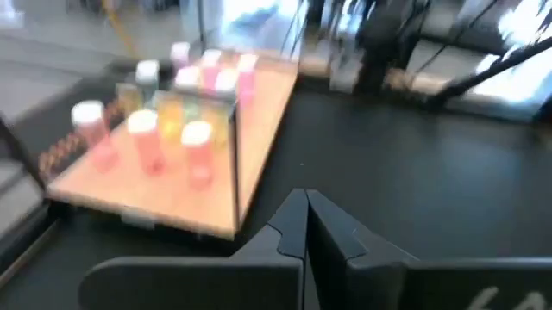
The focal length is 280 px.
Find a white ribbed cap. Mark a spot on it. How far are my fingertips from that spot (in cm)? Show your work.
Where the fingertips would meet: pixel (303, 206), depth ≈ 11.0 cm
White ribbed cap: pixel (141, 121), depth ≈ 26.9 cm
Forward = object depth - fingertip depth = 26.9 - 11.0 = 15.9 cm
Right of the fingertips ≈ -14.3 cm
Down from the fingertips ≈ -5.4 cm
Distance = sqrt(forward^2 + right^2 + down^2) = sqrt(15.9^2 + (-14.3)^2 + (-5.4)^2) = 22.1 cm
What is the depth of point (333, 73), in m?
0.62
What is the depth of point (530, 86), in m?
0.66
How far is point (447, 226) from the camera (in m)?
0.34
